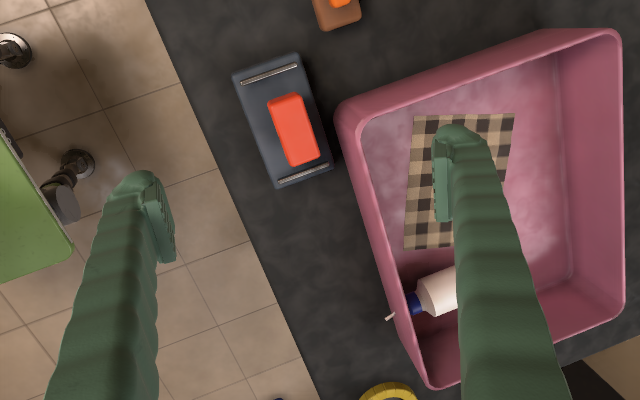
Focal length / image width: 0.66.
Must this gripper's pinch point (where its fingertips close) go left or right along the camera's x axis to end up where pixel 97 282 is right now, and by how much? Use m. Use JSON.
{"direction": "left", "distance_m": 0.058}

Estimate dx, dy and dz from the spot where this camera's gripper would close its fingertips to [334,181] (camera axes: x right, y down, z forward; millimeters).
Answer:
(34, -20, 460)

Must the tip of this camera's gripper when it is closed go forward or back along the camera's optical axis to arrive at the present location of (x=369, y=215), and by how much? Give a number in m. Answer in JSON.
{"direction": "forward", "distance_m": 0.406}

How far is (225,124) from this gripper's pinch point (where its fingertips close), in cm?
42.6

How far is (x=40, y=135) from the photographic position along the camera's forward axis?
4.315ft

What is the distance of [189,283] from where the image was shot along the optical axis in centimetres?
159.5

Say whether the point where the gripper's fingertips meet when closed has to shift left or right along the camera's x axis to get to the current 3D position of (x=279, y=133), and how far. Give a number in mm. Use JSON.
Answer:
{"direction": "left", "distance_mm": 42}

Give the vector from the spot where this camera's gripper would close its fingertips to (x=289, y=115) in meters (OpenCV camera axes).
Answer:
(-0.028, -0.099, 0.315)

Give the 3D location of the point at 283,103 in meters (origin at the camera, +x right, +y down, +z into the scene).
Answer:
(-0.046, -0.123, 0.542)

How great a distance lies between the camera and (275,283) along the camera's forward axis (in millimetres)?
741

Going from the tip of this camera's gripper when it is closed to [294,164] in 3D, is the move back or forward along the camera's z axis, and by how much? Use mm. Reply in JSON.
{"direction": "forward", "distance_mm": 340}

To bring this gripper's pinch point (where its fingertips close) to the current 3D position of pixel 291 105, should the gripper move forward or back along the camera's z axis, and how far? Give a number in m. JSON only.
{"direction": "forward", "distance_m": 0.311}

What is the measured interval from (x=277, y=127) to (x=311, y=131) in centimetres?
4.5

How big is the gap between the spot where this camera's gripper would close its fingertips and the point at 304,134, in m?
0.337

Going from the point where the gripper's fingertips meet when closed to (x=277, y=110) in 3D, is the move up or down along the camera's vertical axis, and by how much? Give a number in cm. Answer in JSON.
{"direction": "up", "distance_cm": 10.4}

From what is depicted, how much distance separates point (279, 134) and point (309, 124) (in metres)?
0.041

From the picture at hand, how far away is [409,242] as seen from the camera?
2.456 ft

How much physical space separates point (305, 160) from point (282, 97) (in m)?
0.088

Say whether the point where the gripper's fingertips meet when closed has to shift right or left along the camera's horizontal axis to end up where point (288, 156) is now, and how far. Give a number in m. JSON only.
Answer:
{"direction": "left", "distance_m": 0.031}

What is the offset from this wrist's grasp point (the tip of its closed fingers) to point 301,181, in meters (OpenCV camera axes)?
(-0.019, -0.020, 0.449)
